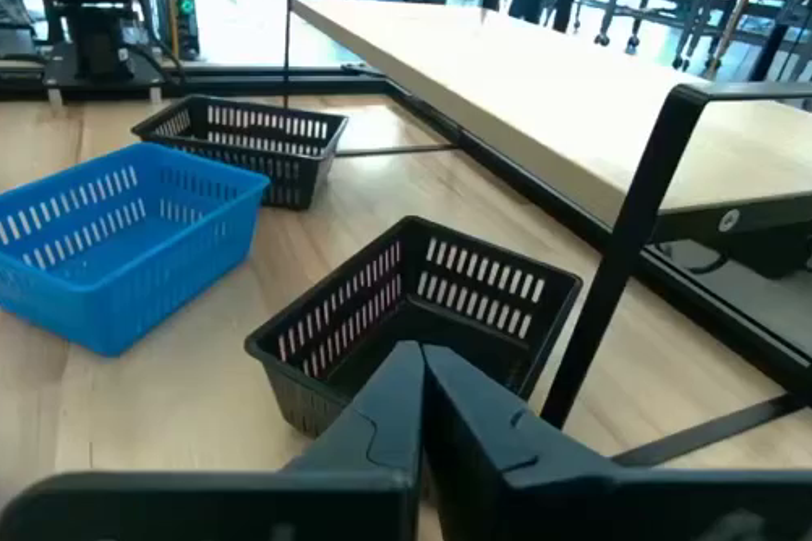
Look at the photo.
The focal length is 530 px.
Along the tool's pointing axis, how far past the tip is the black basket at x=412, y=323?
Around 0.20 m.
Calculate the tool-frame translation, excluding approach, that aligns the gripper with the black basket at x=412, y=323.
Right by 0.01 m / down by 0.09 m.
